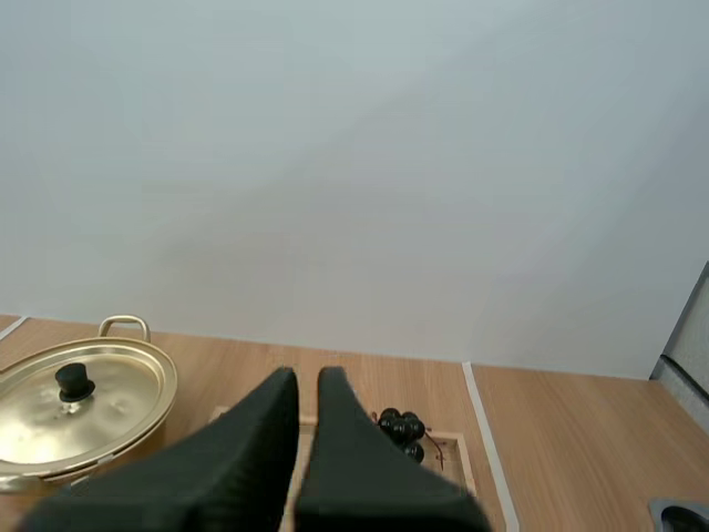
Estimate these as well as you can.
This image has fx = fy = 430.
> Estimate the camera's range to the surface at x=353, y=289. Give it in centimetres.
54.5 centimetres.
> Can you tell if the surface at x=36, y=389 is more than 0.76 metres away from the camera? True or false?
False.
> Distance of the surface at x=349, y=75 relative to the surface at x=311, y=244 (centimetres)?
19.2 centimetres.
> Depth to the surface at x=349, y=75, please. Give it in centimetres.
43.3 centimetres.
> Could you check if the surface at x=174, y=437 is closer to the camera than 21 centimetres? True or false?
False.
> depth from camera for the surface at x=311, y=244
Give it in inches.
20.5 inches.
